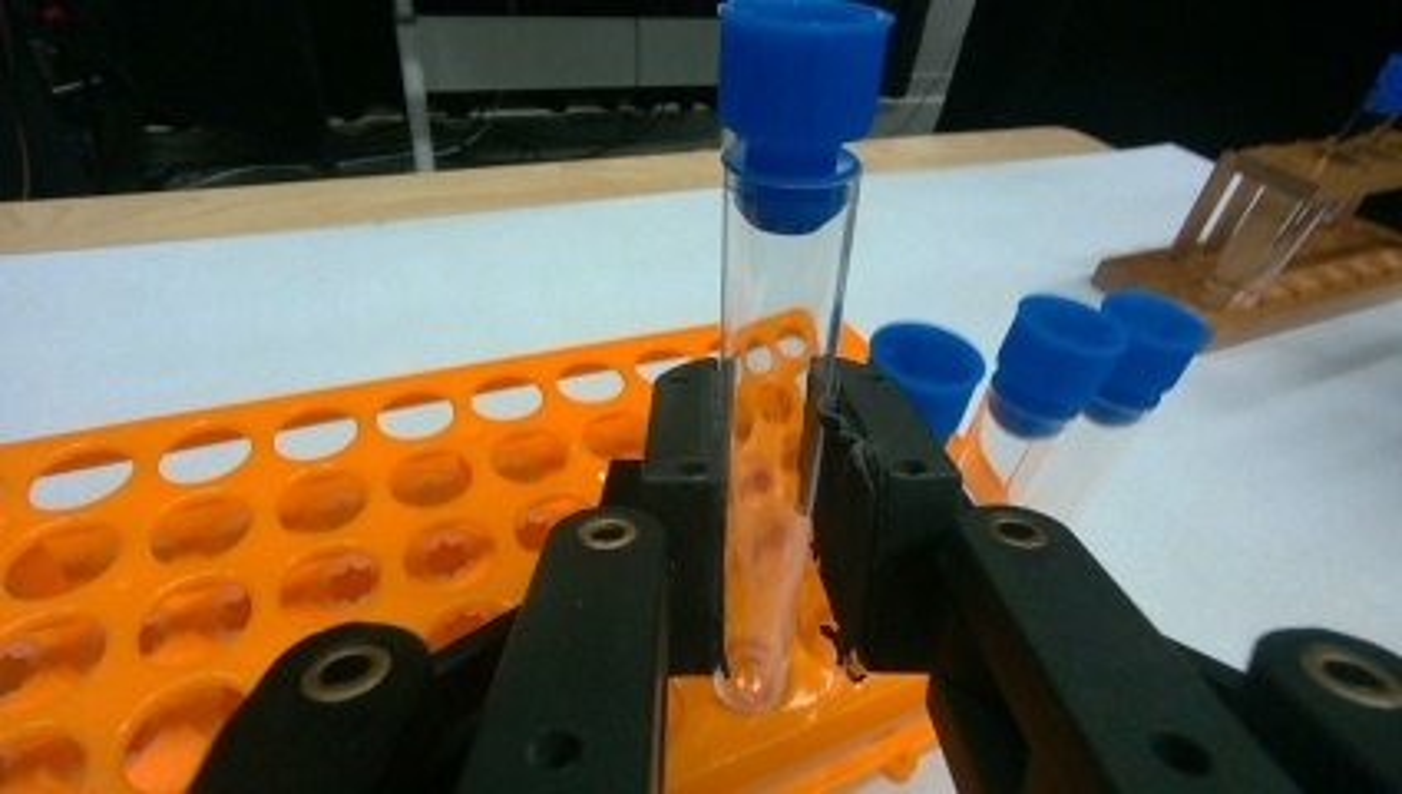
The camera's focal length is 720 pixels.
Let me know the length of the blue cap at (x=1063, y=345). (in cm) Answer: 2.2 centimeters
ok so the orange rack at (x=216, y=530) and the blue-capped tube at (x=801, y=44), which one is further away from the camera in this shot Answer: The orange rack
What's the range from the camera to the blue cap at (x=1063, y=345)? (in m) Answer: 0.104 meters
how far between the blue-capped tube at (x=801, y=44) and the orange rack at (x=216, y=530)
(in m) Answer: 0.155 meters
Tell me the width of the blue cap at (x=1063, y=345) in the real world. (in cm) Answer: 1.5 centimeters
